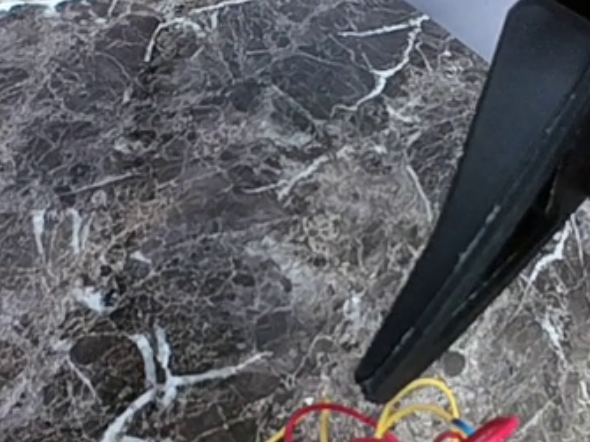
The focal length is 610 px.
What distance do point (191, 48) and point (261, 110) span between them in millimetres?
63

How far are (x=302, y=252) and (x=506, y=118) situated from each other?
20.3 centimetres

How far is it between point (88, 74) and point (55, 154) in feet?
0.203

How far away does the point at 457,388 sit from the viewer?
0.273m

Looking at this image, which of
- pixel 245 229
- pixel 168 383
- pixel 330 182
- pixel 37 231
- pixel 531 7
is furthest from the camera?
pixel 330 182

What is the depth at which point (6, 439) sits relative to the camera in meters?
0.195

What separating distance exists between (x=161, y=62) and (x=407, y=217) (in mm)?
170

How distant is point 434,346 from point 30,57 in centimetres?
29.1

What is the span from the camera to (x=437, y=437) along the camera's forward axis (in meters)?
0.251

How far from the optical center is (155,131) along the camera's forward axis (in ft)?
1.017

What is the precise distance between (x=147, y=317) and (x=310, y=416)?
7.9 centimetres

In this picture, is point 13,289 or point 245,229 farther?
point 245,229

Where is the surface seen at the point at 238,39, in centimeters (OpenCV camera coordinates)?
(-3.8, -11.7, 38.2)

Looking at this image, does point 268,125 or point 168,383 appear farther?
point 268,125

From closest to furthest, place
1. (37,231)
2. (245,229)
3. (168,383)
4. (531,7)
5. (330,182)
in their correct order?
(531,7) < (168,383) < (37,231) < (245,229) < (330,182)

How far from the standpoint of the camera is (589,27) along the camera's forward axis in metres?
0.091

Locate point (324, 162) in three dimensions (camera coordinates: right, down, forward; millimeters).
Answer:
(17, -33, 338)

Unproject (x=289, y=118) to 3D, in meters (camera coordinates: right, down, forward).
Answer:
(-0.004, -0.060, 0.352)

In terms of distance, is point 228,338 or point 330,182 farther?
point 330,182

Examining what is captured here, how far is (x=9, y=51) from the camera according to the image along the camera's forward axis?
1.012 ft

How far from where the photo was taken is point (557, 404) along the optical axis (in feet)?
0.938

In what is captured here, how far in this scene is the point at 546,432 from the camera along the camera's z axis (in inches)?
10.70

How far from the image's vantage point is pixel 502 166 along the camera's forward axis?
0.314ft
